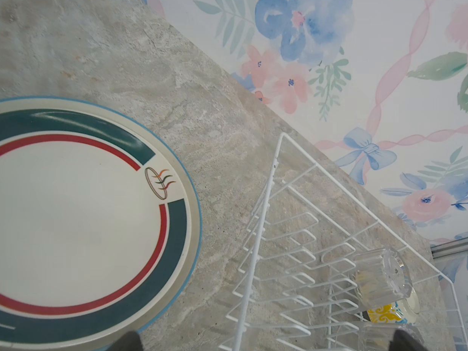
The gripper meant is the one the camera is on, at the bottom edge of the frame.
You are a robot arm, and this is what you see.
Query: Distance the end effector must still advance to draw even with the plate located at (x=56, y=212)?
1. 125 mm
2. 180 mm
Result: 1
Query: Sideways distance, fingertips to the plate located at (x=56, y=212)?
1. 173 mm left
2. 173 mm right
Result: 1
